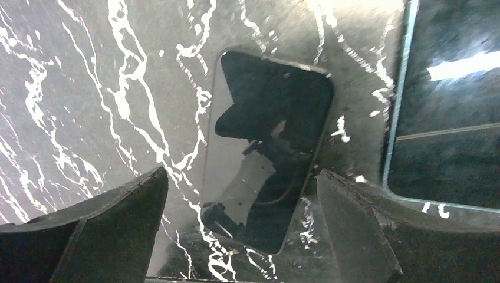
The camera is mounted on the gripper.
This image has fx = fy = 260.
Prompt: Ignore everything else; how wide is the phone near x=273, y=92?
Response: 7.4 cm

